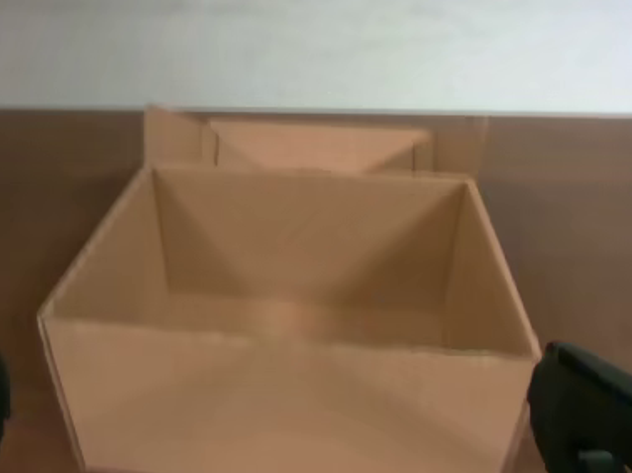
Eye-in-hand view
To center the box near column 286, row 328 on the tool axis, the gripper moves 0.5 cm right and 16.9 cm down.
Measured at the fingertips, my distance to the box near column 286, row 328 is 26.2 cm.
